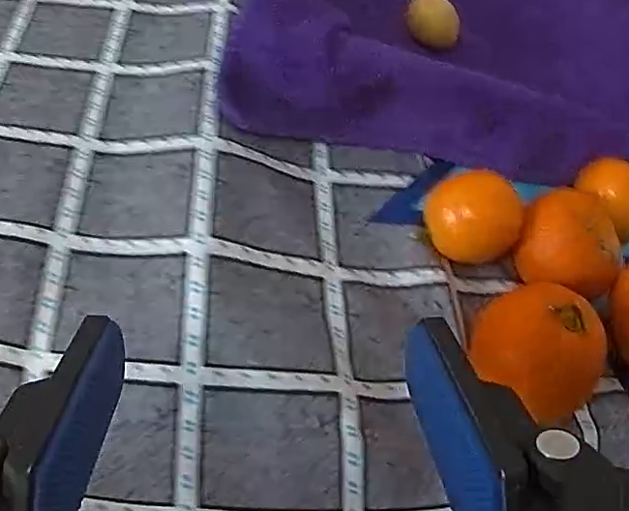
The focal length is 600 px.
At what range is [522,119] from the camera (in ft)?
0.670

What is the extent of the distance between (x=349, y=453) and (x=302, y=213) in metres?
0.079

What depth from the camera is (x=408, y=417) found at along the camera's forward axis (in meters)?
0.164

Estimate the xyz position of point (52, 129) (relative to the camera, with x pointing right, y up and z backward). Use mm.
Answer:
(-89, 42, -186)

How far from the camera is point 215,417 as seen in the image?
149 mm

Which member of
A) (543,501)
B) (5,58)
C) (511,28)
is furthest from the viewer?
(511,28)

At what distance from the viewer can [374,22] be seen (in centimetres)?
25.2

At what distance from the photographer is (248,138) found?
20.0cm

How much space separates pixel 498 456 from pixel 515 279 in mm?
131

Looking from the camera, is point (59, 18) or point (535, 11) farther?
point (535, 11)

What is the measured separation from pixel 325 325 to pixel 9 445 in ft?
0.358

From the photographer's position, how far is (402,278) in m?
0.190

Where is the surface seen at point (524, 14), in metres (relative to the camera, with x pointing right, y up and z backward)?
(0.119, 0.129, -0.296)

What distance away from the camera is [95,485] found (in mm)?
132

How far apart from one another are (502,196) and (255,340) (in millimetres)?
90

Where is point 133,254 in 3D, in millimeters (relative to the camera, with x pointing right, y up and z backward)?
(-53, 0, -168)

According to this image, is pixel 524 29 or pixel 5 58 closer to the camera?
pixel 5 58

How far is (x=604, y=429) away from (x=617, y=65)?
0.713ft

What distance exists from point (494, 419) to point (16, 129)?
0.570 ft

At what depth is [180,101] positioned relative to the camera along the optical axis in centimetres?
20.0

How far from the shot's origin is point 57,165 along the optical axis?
179 millimetres

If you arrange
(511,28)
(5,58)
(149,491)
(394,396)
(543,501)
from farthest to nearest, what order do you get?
(511,28), (5,58), (394,396), (149,491), (543,501)

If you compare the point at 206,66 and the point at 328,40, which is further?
the point at 206,66
